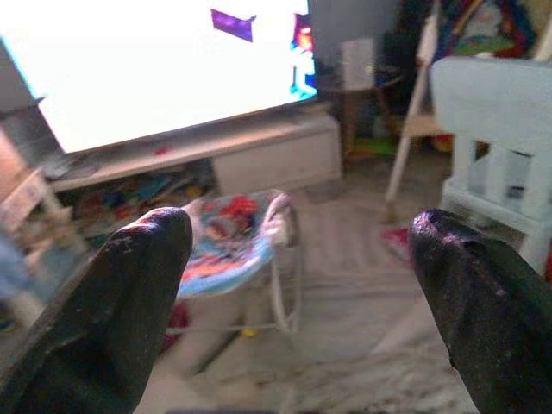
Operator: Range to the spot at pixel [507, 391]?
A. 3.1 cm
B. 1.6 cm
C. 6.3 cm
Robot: C.
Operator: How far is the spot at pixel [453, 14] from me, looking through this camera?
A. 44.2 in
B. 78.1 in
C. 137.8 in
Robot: A.
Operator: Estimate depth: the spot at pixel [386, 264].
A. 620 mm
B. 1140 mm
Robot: B.
